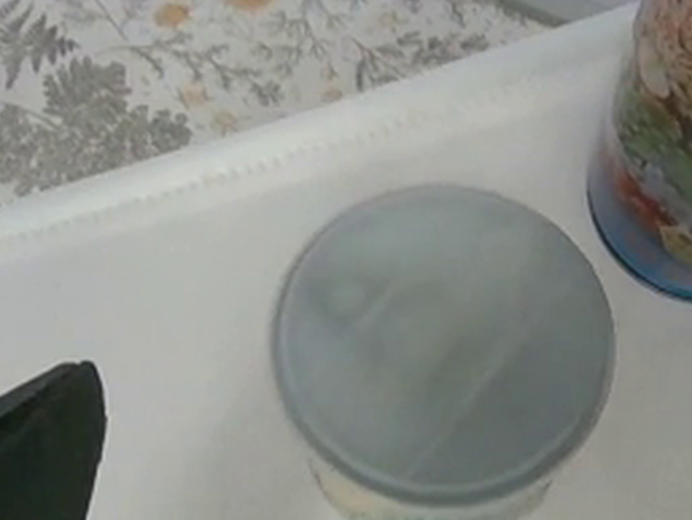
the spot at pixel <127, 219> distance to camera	12 inches
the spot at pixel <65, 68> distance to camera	27 inches
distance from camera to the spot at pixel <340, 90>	26 inches
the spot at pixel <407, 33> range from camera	27 inches
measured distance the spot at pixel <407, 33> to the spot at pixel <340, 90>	2 inches
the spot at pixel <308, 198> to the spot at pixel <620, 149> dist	4 inches
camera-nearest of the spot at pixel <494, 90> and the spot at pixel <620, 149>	the spot at pixel <620, 149>
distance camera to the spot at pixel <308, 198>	12 inches
